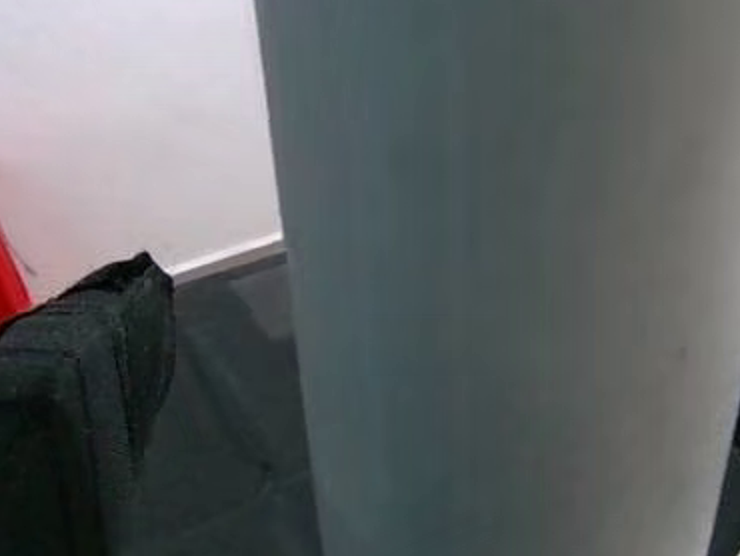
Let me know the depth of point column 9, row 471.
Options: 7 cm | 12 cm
7 cm
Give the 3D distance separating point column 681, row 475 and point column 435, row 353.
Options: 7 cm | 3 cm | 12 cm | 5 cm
3 cm
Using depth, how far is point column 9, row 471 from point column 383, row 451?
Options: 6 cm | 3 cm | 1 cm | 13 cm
3 cm
